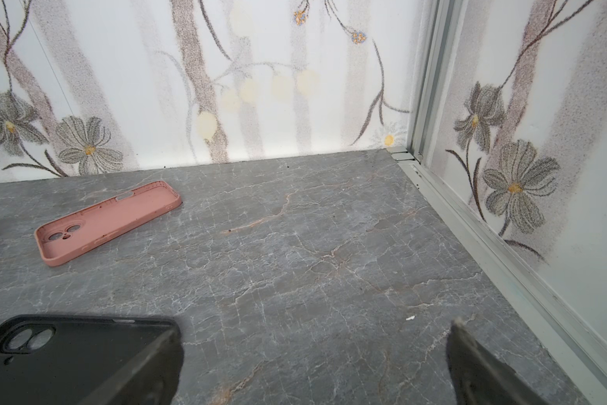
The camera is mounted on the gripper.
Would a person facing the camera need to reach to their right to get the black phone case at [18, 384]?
yes
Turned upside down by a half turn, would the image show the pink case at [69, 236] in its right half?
yes
